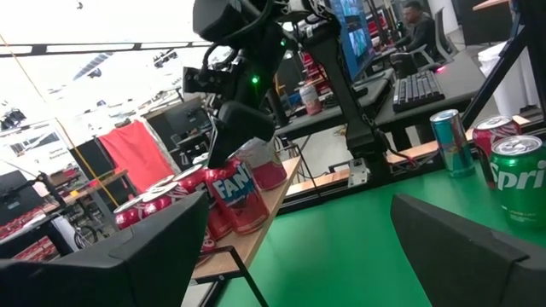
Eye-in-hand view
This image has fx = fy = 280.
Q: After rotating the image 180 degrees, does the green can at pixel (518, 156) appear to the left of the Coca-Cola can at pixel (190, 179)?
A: yes
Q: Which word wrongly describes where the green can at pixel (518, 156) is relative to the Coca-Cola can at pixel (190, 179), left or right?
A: left
